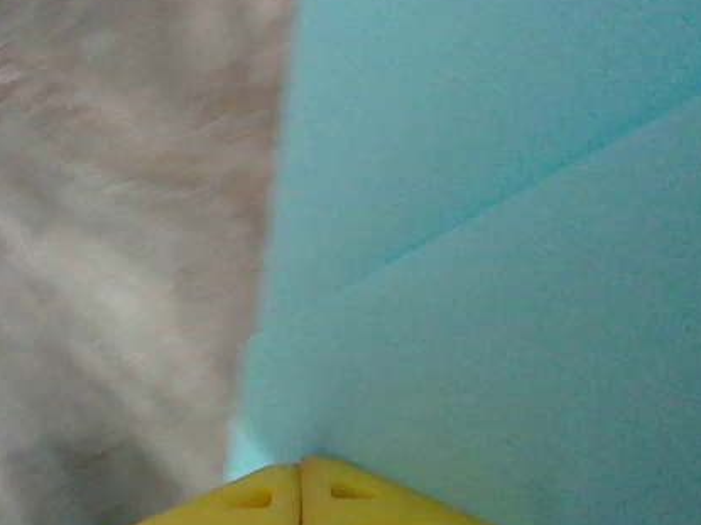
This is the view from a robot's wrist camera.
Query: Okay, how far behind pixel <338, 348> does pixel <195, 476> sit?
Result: 41 mm
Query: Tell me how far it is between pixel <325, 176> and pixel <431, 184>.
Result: 17 mm
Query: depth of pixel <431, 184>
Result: 75 mm
